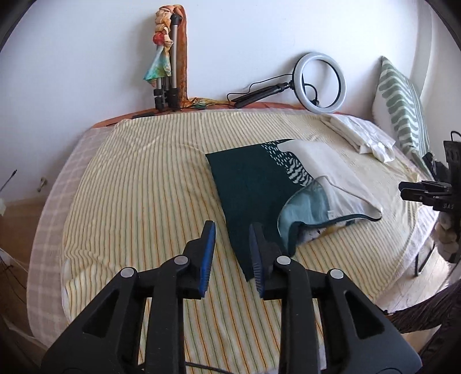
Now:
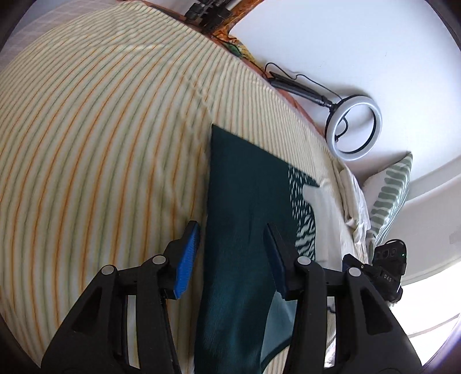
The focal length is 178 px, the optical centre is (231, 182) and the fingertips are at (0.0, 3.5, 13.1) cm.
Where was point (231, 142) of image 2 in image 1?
[219, 156]
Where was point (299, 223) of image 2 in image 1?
[285, 166]
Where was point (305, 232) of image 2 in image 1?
[293, 168]
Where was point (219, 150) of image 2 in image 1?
[212, 164]
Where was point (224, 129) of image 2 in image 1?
[211, 154]
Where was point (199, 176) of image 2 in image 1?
[210, 179]
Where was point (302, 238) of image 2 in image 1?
[293, 172]
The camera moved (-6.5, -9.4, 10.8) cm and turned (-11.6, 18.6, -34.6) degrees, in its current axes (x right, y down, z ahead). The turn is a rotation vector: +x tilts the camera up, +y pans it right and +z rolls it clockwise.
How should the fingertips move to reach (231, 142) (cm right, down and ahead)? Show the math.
In image 1: (219, 156)
Lens distortion: small
Corrected for the turn = (219, 156) rotated by (11.6, -18.6, 34.6) degrees = (190, 96)
Shift in y = 96 - 142 = -46 px
Pixels from centre = 96 - 182 = -86 px
Depth = (focal length * move down - pixels from centre * move ahead) / shift = (178 * (-9.4) - (-86) * 10.8) / (-46) = (-1673.2 - (-928.8)) / (-46) = -744.4 / (-46) = 16.2 cm
Right of the camera = (x - centre x) * depth / focal length = (231 - 231) * 16.2 / 178 = 0.0 cm
Down from the camera = (y - centre y) * depth / focal length = (142 - 182) * 16.2 / 178 = -3.6 cm
Offset = (right, down, depth) - fingertips = (0.0, -3.6, 16.2) - (0.0, 3.5, 13.1) = (0.0, -7.1, 3.1) cm
Would closing now pinch that exact spot? no
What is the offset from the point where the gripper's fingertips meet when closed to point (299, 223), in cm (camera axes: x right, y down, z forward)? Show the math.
In image 1: (285, 166)
Lens distortion: small
Corrected for the turn = (285, 166) rotated by (11.6, -18.6, 34.6) degrees = (239, 149)
Shift in y = 149 - 223 = -74 px
Pixels from centre = 149 - 182 = -33 px
Depth = (focal length * move down - pixels from centre * move ahead) / shift = (178 * (-9.4) - (-33) * 10.8) / (-74) = (-1673.2 - (-356.4)) / (-74) = -1316.8 / (-74) = 17.8 cm
Right of the camera ≈ 7.3 cm
Down from the camera ≈ 4.4 cm
Offset = (right, down, depth) - fingertips = (7.3, 4.4, 17.8) - (0.0, 3.5, 13.1) = (7.3, 0.9, 4.7) cm
Would closing now pinch that exact spot? no
